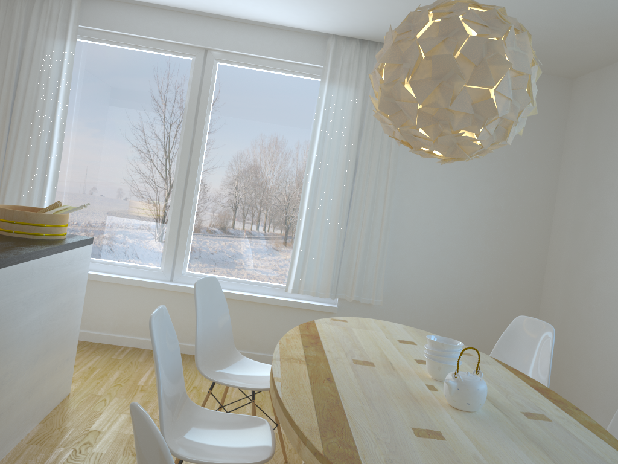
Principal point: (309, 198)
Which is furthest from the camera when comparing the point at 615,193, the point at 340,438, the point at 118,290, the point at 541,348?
the point at 118,290

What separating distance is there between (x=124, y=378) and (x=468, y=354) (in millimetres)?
2273

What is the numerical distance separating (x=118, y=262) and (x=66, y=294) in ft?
4.73

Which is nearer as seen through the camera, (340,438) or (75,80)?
(340,438)

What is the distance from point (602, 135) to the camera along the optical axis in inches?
156

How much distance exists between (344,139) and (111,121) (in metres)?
1.89

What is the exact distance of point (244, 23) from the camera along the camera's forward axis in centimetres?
431

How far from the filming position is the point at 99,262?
170 inches

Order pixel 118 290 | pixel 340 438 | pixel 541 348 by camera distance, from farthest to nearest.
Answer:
pixel 118 290 > pixel 541 348 > pixel 340 438

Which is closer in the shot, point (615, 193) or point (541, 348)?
point (541, 348)

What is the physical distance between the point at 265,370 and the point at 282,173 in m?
1.99

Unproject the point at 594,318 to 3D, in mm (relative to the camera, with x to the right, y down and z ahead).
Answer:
(2004, 844, 3747)

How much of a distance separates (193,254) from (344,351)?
2313 millimetres

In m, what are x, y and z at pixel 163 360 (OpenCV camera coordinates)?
(-0.53, 0.60, 1.96)

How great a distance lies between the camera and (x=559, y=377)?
13.3 ft

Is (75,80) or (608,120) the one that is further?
(75,80)

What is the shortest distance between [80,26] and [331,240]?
2.62 m

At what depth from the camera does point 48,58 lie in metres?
4.13

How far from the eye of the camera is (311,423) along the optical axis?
155 centimetres

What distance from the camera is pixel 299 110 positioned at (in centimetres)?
444

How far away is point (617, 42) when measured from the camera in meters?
3.55

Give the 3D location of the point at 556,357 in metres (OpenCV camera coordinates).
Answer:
(1.92, 1.24, 4.14)

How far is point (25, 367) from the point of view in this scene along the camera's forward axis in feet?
8.29
